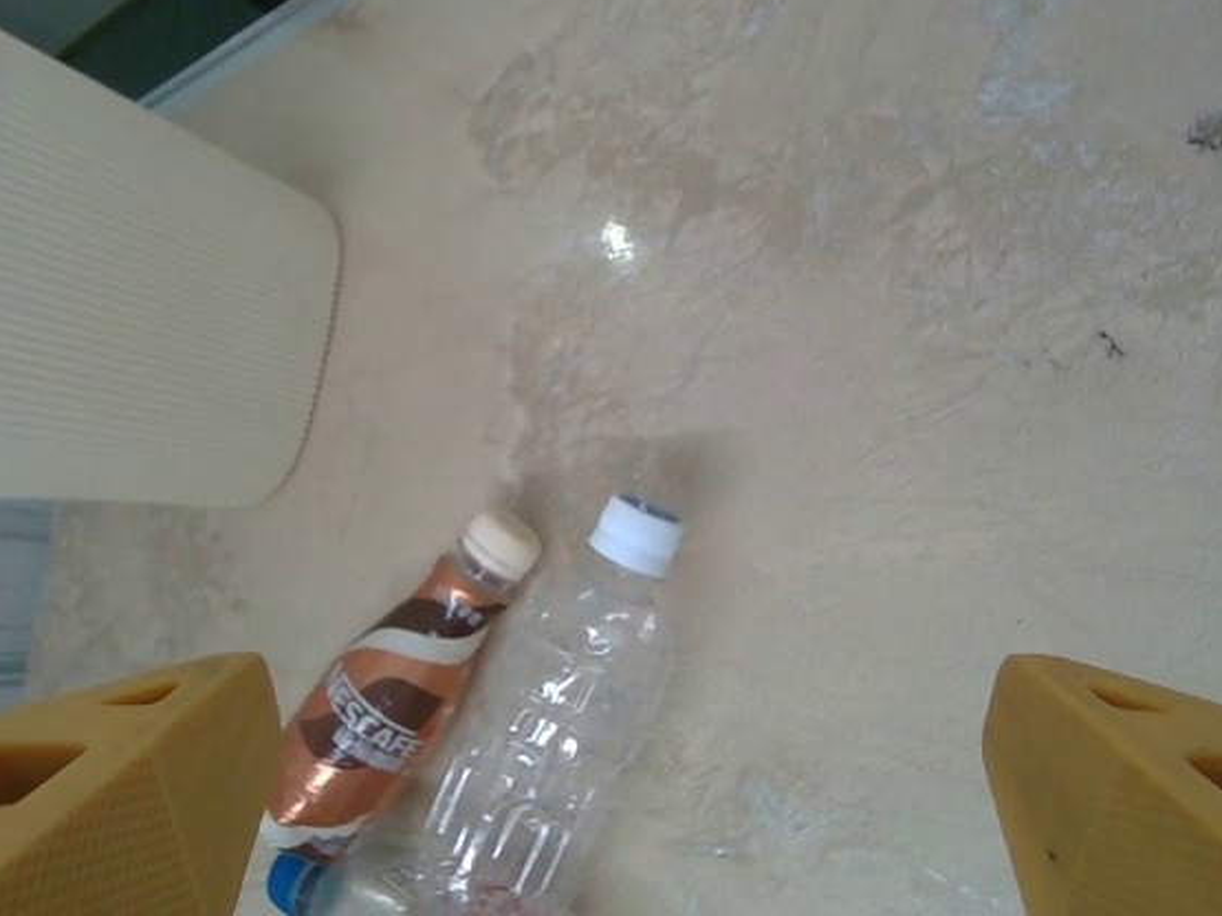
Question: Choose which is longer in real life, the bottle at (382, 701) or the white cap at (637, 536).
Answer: bottle

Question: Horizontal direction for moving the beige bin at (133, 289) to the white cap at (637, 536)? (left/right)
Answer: right

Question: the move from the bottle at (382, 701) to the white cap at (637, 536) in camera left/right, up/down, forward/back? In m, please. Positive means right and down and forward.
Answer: +0.105, -0.077, -0.047

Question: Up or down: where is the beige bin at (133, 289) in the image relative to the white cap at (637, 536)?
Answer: up

